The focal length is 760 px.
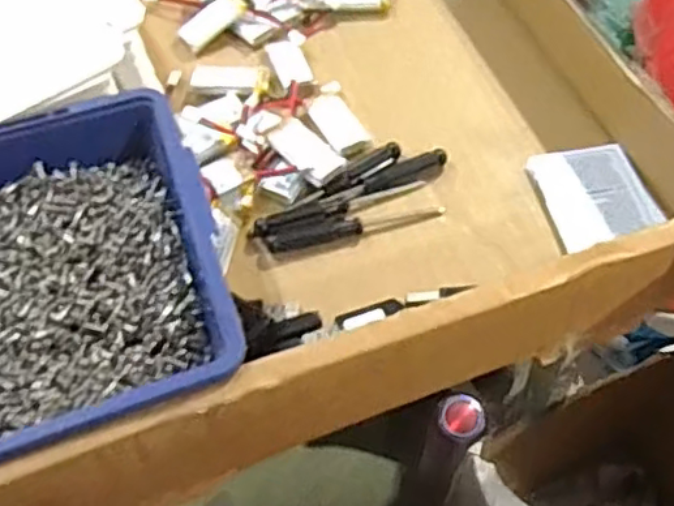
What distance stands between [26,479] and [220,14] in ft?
0.918

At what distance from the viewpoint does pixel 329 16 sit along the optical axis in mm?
451

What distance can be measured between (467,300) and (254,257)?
0.380 ft

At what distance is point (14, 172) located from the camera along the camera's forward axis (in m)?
0.339

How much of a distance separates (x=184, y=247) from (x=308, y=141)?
9.7cm

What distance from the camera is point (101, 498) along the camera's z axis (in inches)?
11.63

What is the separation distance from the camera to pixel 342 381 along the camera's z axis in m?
0.292

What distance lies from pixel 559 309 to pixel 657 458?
2.380 ft

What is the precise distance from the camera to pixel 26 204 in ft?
1.108

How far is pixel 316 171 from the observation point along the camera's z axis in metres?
0.374

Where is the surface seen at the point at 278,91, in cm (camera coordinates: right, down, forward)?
(-3.1, -9.1, 41.8)

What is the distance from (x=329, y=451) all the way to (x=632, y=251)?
0.816 m

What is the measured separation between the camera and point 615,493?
0.961 meters

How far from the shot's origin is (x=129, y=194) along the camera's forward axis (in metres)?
0.340

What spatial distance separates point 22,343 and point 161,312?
2.09 inches

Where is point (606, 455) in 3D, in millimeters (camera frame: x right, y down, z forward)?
(343, 250, 962)

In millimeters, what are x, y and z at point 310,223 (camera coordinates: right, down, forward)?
(-11, -16, 370)

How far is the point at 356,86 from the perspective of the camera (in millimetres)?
426
